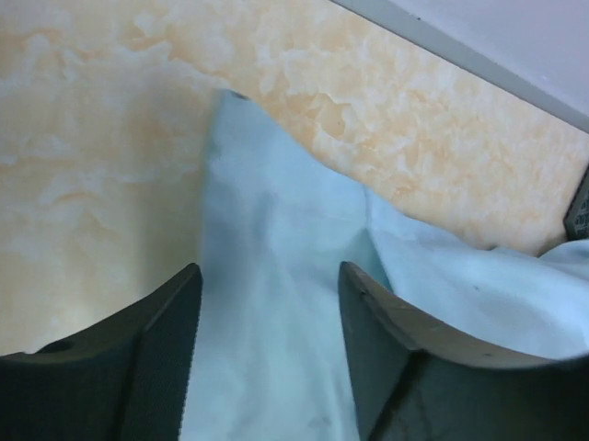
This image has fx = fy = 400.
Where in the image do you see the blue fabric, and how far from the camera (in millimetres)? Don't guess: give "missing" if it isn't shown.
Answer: (279, 231), 264 millimeters
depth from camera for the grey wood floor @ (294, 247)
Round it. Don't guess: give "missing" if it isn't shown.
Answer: missing
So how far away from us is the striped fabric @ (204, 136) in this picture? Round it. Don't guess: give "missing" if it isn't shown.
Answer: missing
